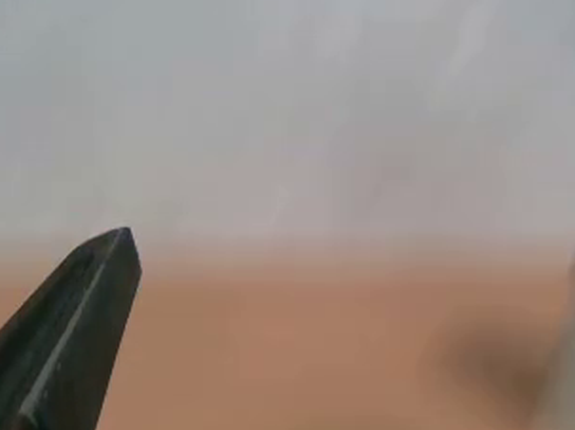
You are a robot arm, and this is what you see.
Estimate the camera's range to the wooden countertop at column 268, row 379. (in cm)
It's 62.0cm away.

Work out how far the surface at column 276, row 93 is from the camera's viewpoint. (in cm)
Its depth is about 93.7cm.

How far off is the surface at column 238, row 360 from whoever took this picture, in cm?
It's 64.8cm away.

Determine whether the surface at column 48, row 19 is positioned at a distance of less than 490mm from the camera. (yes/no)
No

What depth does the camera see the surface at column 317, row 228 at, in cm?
It's 102.5cm away.

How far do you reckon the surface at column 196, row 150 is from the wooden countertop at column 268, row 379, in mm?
439mm

